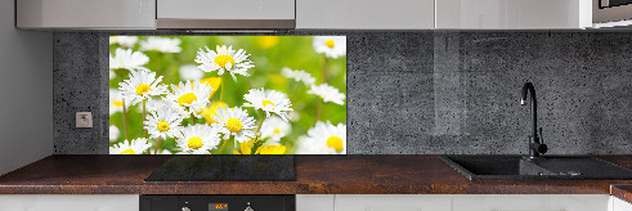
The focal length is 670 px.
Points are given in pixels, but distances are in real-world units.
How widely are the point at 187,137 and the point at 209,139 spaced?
0.09 m

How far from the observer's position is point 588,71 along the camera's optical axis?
2818 millimetres

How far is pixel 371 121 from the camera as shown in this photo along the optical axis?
281 cm

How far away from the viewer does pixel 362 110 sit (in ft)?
9.20

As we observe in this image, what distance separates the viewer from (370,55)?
279 cm

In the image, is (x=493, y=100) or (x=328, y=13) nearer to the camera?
(x=328, y=13)

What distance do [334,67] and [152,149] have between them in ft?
2.73

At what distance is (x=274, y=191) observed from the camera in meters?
2.10

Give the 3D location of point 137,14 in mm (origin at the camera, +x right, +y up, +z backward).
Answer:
(-637, 323, -2380)

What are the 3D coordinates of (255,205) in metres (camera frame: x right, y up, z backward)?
(-0.19, -0.31, -2.10)

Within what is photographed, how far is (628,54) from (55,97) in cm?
238

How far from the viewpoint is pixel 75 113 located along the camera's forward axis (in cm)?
277

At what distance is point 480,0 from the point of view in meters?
2.41

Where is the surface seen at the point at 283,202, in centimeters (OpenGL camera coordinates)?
(-10, -30, -211)

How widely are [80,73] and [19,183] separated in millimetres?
750

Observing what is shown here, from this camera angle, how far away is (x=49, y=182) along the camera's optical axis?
213cm

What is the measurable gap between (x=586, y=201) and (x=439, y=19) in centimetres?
78

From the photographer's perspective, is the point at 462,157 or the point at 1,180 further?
the point at 462,157

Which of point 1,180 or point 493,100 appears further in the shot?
point 493,100

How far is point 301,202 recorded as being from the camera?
212 cm

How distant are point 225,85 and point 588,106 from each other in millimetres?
1509
